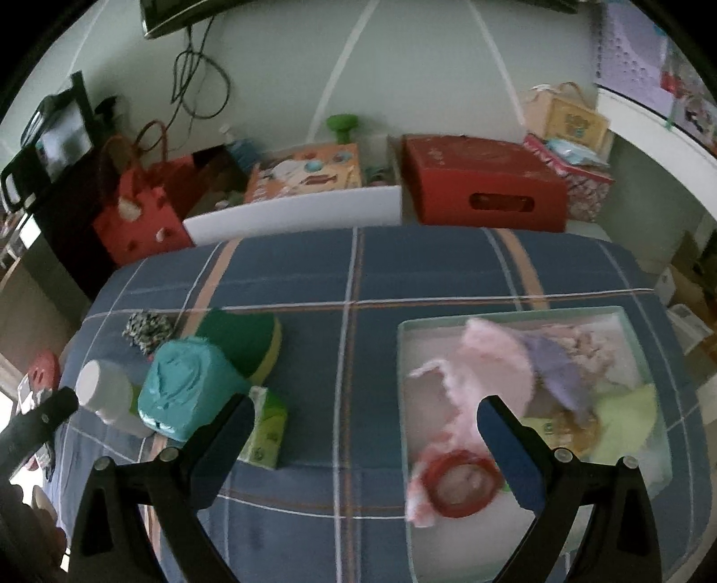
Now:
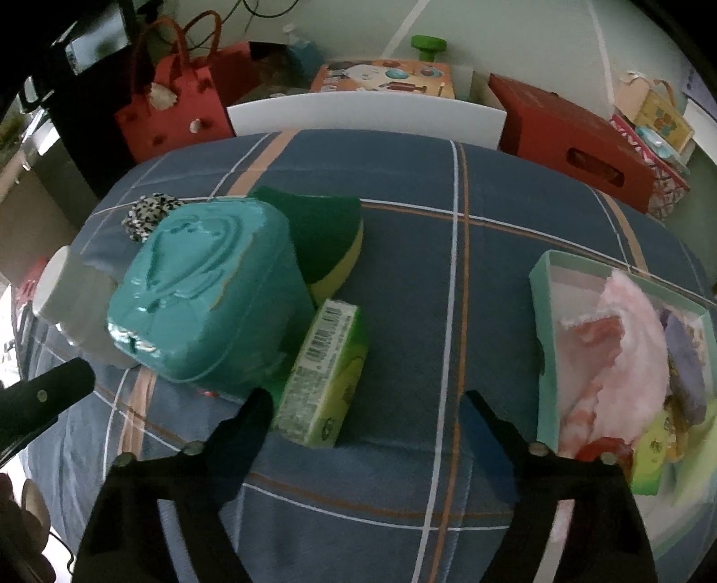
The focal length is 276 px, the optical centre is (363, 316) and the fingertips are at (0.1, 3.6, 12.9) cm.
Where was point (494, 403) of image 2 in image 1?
[371, 434]
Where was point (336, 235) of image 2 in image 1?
[260, 343]
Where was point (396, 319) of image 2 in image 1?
[305, 389]
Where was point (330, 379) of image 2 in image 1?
[256, 427]
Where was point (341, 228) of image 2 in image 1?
[261, 341]
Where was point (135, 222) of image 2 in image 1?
[132, 334]
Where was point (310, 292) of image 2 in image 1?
[249, 381]
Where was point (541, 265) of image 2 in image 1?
[398, 335]
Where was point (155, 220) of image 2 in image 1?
[146, 333]
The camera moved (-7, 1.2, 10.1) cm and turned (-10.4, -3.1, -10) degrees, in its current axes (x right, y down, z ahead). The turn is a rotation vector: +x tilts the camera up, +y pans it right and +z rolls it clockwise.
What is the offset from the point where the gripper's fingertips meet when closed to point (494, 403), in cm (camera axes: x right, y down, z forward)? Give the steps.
Match in image 1: (371, 434)
Lens distortion: too large to triangulate
Estimated depth ≈ 14.2 cm
Right of the camera ≈ 7.6 cm
Down from the camera ≈ 5.0 cm
From the fingertips = (right, down, depth) - fingertips = (7.6, 5.0, 14.2) - (0.1, 3.6, 12.9) = (7.5, 1.4, 1.3) cm
Would closing now pinch that exact spot? no
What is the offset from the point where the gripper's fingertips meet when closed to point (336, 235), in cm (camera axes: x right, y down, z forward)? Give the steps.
Match in image 1: (260, 343)
Lens distortion: too large to triangulate
Estimated depth ≈ 16.5 cm
Right of the camera ≈ -1.6 cm
Down from the camera ≈ -5.0 cm
From the fingertips = (right, down, depth) - fingertips = (-1.6, -5.0, 16.5) - (0.1, 3.6, 12.9) = (-1.7, -8.6, 3.6) cm
Would closing now pinch that exact spot? no
